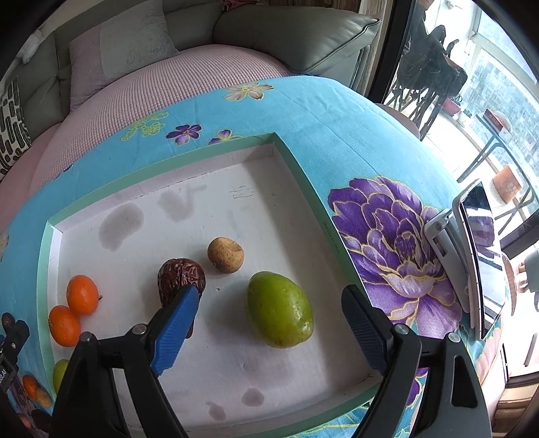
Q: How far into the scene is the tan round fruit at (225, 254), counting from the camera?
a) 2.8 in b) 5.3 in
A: b)
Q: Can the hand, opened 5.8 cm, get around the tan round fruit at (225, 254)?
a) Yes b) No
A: a)
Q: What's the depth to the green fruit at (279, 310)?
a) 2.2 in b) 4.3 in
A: b)
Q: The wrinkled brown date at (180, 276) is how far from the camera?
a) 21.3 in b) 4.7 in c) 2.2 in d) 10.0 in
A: b)
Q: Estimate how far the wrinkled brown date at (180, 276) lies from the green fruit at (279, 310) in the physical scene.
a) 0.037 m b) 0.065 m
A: b)
